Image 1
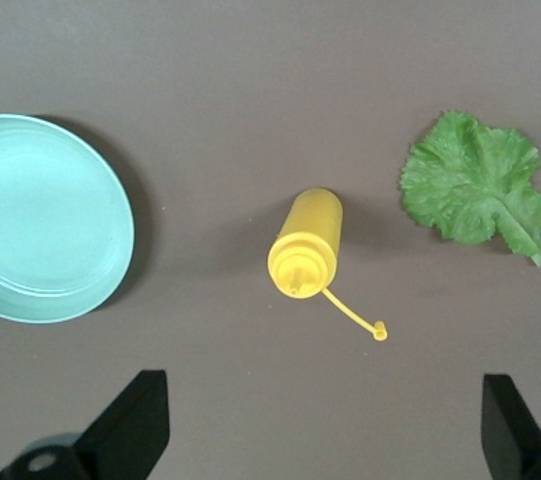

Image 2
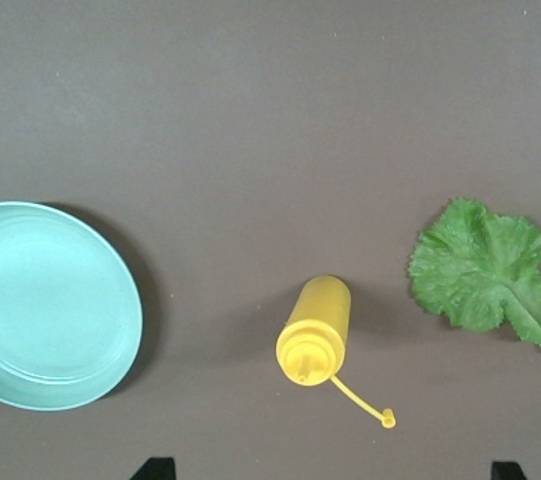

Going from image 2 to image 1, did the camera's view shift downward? yes
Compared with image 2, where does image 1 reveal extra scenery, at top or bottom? bottom
